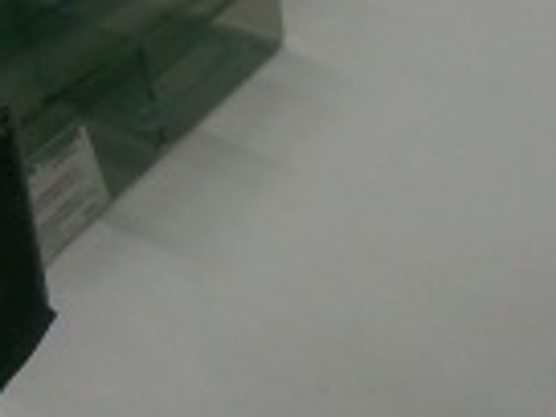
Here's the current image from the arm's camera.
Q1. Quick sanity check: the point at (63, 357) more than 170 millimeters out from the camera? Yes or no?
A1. Yes.

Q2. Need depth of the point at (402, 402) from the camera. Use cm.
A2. Roughly 20.0 centimeters.

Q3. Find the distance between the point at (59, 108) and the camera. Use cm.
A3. Roughly 22.6 centimeters.

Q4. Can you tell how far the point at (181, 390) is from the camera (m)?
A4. Roughly 0.211 meters.

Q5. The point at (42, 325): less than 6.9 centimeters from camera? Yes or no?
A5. No.

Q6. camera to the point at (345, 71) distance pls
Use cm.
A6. Roughly 28.9 centimeters.

